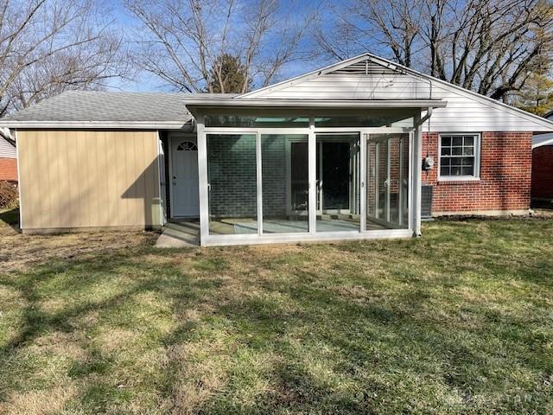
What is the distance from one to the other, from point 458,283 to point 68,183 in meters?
8.03

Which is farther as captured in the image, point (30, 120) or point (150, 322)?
point (30, 120)

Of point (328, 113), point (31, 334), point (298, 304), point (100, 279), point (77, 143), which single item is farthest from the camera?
point (77, 143)

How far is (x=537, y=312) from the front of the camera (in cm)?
389

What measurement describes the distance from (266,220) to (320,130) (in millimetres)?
1926

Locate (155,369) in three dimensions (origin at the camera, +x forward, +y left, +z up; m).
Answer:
(2.87, 0.88, -1.18)

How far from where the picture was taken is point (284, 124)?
7.29 meters

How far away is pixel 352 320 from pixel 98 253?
4.82m

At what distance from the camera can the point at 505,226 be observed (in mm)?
8836

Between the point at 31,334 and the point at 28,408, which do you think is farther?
the point at 31,334

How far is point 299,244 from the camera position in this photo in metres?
7.29

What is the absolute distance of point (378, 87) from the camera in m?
10.7

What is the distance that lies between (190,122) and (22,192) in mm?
3971

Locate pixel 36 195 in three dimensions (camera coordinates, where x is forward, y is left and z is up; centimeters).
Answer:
(873, 530, 26)

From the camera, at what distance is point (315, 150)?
7.40m

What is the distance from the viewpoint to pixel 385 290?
4.61 m

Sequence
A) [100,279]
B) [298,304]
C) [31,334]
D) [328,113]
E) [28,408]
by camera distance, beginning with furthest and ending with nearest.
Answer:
1. [328,113]
2. [100,279]
3. [298,304]
4. [31,334]
5. [28,408]

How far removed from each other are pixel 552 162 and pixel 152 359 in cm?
1702

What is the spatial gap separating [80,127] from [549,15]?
59.0ft

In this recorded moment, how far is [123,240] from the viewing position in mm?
7867

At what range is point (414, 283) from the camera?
4887 millimetres

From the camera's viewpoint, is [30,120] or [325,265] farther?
[30,120]

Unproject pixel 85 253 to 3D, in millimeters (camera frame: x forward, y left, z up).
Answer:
(6762, 3275, -791)
